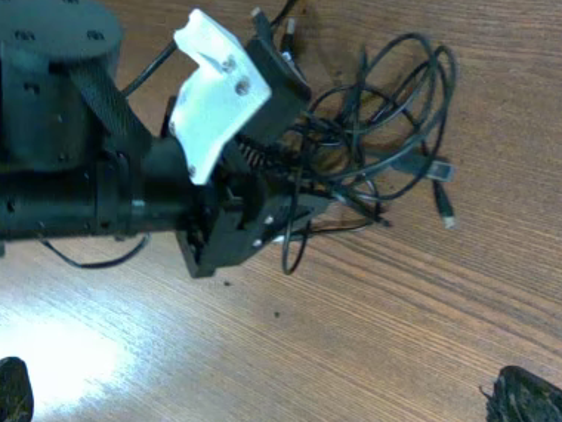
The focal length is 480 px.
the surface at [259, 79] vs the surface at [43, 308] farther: The surface at [43, 308]
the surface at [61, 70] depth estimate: 18 centimetres
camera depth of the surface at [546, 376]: 29 centimetres
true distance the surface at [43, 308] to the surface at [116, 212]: 31 centimetres
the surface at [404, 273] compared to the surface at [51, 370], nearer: The surface at [404, 273]
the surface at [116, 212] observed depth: 24 centimetres
